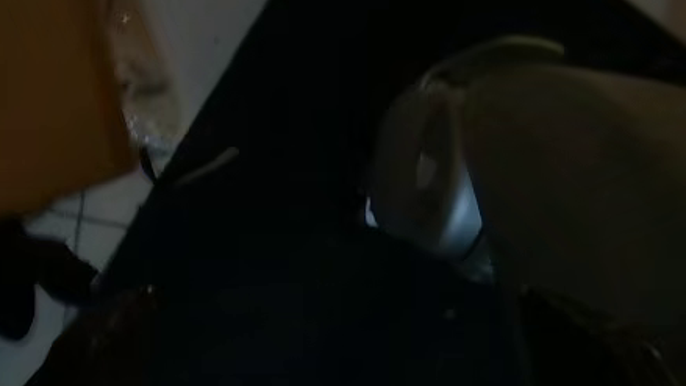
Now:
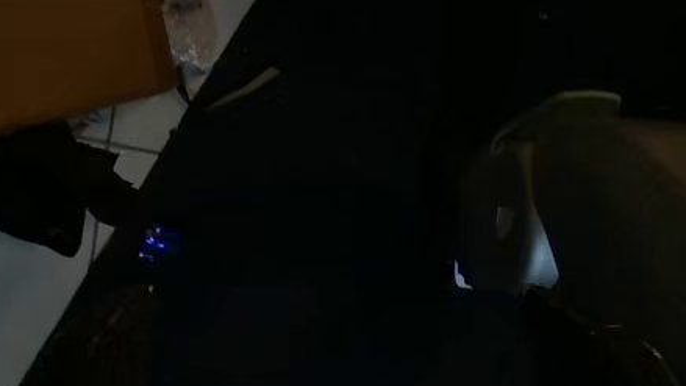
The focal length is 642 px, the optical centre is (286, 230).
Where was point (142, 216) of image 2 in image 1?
[111, 284]
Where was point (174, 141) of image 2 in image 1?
[142, 215]
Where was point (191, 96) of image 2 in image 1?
[157, 175]
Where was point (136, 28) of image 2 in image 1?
[93, 119]
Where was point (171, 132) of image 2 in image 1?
[139, 207]
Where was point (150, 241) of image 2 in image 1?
hidden
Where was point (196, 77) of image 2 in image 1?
[160, 158]
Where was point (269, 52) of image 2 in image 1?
[231, 131]
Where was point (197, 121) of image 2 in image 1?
[164, 195]
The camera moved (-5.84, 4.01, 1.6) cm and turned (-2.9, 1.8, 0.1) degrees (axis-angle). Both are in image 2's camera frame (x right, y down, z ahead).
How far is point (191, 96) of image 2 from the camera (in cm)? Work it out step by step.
In image 1: (157, 175)
Lens distortion: small
Without the rotation = (157, 175) rotated by (2.9, -1.8, -0.1) degrees = (135, 142)
Disparity in x = 135 − 191 = -56 px
Pixels from centre = 135 − 286 = -151 px
Depth = (focal length × move right − pixels from centre × move ahead) ÷ disparity = (642 × (-5.84) − (-151) × 1.6) ÷ (-56) = (-3749.28 − (-241.6)) ÷ (-56) = -3507.68 ÷ (-56) = 62.6 cm
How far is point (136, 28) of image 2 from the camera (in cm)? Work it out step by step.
In image 1: (93, 119)
Lens distortion: small
Without the rotation = (93, 119) rotated by (2.9, -1.8, -0.1) degrees = (68, 84)
Disparity in x = 68 − 136 = -68 px
Pixels from centre = 68 − 286 = -218 px
Depth = (focal length × move right − pixels from centre × move ahead) ÷ disparity = (642 × (-5.84) − (-218) × 1.6) ÷ (-68) = (-3749.28 − (-348.8)) ÷ (-68) = -3400.48 ÷ (-68) = 50.0 cm
